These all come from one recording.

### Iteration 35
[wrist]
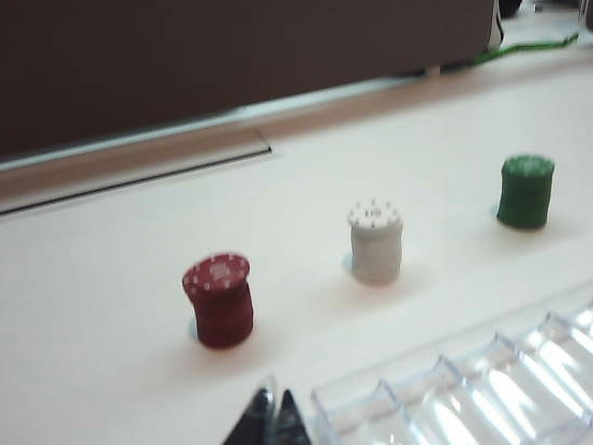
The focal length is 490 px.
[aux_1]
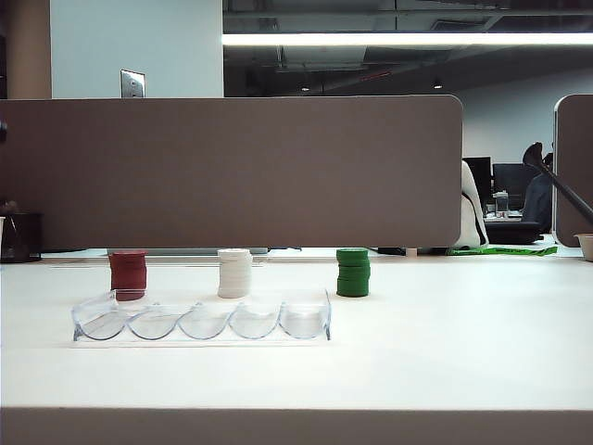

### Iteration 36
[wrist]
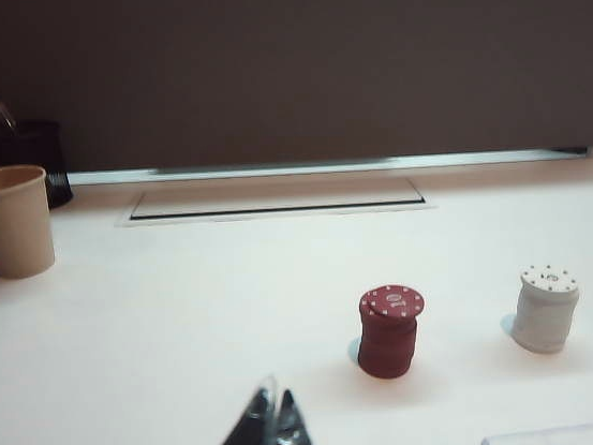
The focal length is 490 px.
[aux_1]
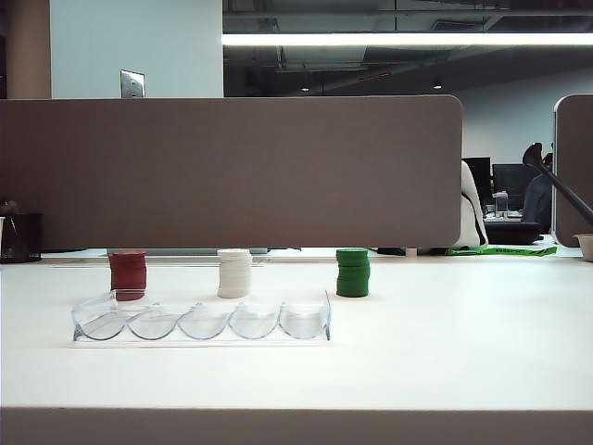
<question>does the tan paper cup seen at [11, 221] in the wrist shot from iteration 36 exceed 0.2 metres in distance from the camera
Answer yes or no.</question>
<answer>yes</answer>
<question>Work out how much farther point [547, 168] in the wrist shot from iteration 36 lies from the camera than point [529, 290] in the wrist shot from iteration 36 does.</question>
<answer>My estimate is 0.374 metres.</answer>
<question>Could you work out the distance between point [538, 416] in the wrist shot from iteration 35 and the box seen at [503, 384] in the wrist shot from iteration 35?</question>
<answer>About 0.025 metres, straight-line.</answer>
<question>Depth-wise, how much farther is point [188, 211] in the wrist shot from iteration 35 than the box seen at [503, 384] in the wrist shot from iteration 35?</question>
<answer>Point [188, 211] in the wrist shot from iteration 35 is farther by 0.223 metres.</answer>
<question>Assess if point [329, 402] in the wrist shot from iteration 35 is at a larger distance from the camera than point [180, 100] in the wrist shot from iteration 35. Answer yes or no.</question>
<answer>no</answer>
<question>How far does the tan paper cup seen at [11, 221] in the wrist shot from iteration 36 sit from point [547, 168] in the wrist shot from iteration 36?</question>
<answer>roughly 0.697 metres</answer>
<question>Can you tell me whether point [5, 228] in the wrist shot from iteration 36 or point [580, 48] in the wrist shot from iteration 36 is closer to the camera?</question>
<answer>The closer one is point [5, 228] in the wrist shot from iteration 36.</answer>
